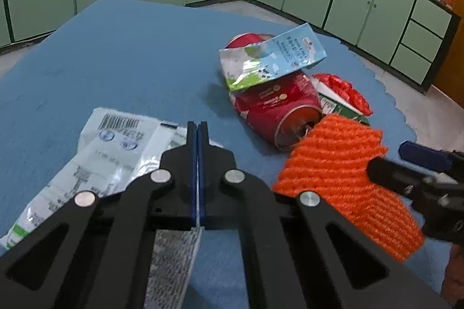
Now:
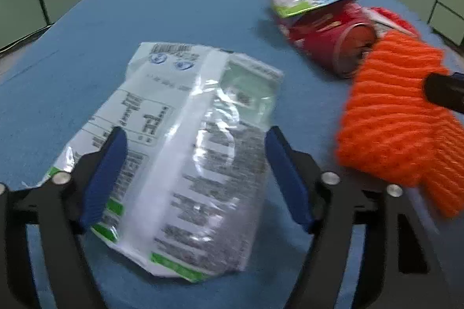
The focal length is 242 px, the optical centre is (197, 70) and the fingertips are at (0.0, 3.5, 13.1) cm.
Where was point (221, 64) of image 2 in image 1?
[164, 144]
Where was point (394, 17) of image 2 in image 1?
[344, 87]
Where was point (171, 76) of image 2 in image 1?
[118, 155]
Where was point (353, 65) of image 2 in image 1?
[294, 139]
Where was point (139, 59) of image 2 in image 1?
[90, 132]
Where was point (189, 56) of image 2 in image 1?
[135, 135]
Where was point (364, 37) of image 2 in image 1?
[307, 116]
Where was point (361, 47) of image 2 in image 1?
[303, 125]
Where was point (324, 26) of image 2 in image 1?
[271, 97]
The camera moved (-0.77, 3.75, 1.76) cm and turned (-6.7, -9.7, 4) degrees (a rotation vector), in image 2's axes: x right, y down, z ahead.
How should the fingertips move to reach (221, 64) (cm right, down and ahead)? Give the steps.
Match in image 1: (164, 144)
Lens distortion: too large to triangulate
Depth by eye: about 15.3 cm
Right of the camera = (x - centre x) * depth / focal length = (221 - 197) * 15.3 / 242 = 1.5 cm
Down from the camera = (y - centre y) * depth / focal length = (64 - 70) * 15.3 / 242 = -0.4 cm
From the fingertips = (right, down, depth) - fingertips = (1.5, -0.4, 15.3) - (0.0, 3.5, 13.1) = (1.5, -3.9, 2.2) cm
Between the fingers? no
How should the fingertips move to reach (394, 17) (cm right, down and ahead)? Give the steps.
Match in image 1: (344, 87)
Lens distortion: too large to triangulate
Depth by eye: about 19.8 cm
Right of the camera: about 22.1 cm
Down from the camera: about -6.0 cm
From the fingertips = (right, down, depth) - fingertips = (22.1, -6.0, 19.8) - (0.0, 3.5, 13.1) = (22.1, -9.5, 6.7) cm
Between the fingers? no
